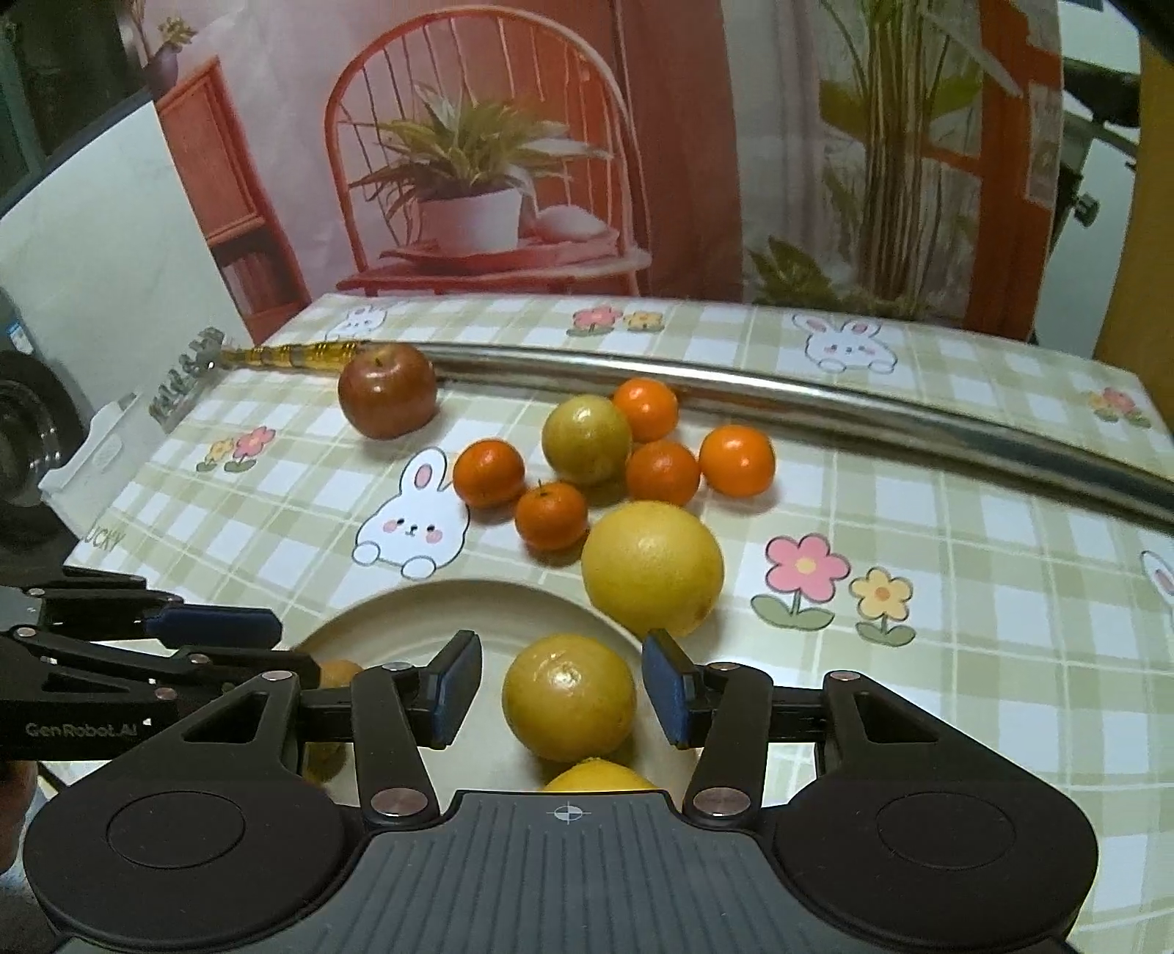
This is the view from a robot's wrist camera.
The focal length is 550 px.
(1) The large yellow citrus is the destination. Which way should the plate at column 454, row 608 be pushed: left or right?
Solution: right
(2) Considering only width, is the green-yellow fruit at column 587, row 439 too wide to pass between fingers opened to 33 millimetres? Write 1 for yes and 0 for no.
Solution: 1
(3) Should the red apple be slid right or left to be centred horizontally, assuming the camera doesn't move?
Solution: right
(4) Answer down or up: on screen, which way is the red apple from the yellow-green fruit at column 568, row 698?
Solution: up
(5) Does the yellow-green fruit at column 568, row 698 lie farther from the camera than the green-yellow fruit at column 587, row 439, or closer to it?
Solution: closer
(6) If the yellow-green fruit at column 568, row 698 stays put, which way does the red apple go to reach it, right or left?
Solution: right
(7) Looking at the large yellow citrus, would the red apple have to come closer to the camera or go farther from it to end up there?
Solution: closer
